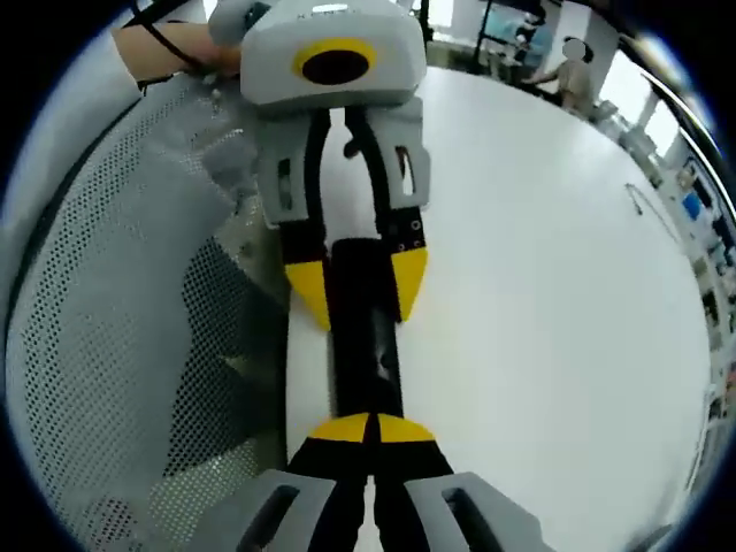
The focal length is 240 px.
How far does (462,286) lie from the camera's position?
0.17 m

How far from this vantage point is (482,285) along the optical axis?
6.63 inches

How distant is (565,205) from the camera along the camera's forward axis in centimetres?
21.0

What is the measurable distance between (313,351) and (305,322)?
0.02 meters

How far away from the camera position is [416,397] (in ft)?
0.46

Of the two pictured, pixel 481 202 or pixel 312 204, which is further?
pixel 481 202

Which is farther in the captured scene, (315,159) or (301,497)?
(315,159)

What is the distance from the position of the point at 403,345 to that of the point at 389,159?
11.0 cm

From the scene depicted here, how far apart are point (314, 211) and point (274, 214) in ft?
0.07

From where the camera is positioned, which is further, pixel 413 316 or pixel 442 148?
pixel 442 148

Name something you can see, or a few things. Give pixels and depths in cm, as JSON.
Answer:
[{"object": "black remote", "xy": [365, 345], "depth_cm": 13.3}]

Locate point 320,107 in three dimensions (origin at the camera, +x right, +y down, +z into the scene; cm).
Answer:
(-2.3, -9.0, 8.8)

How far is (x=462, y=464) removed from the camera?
0.12 m

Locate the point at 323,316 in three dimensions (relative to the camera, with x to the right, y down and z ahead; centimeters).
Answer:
(-2.5, 1.1, 13.1)

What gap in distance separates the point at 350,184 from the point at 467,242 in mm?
116

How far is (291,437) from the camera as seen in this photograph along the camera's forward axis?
5.08 inches

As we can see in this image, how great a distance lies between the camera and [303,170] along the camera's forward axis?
0.10 metres

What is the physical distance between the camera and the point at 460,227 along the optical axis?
0.619 feet
